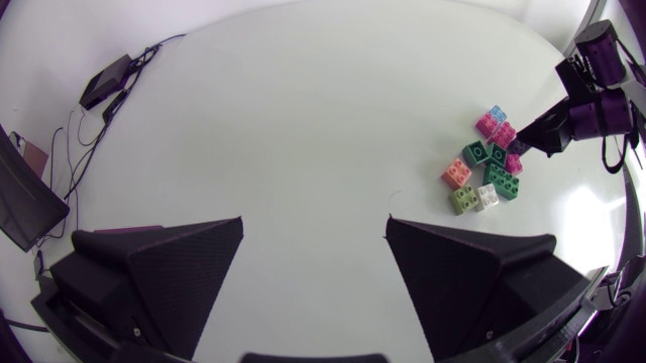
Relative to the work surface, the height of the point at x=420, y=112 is 0.0cm.
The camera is 28.6cm above the work surface.
